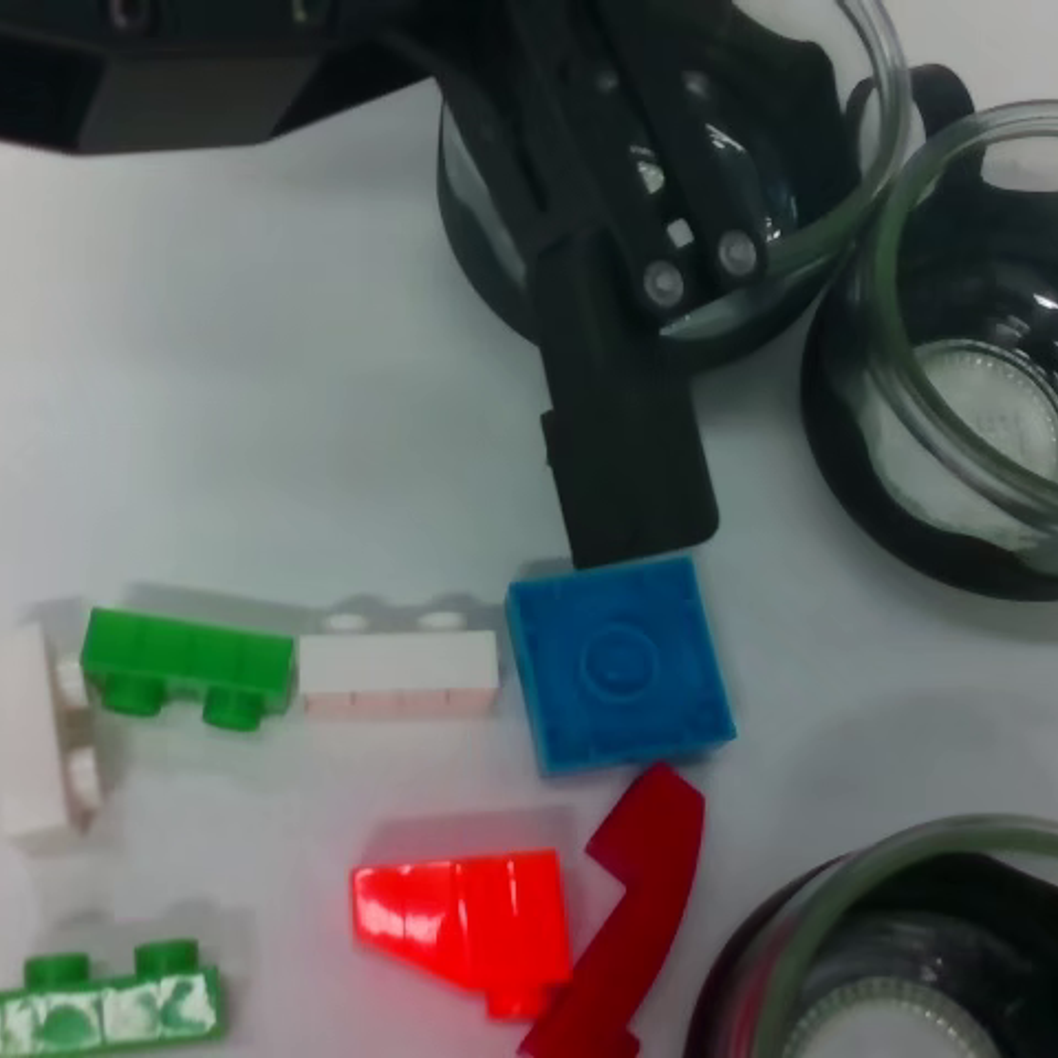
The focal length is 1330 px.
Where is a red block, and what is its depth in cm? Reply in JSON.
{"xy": [479, 920], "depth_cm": 19.8}
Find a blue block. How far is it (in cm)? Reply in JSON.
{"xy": [616, 662], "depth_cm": 21.8}
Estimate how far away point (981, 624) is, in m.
0.24
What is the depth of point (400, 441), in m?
0.24
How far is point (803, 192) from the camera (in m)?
0.24
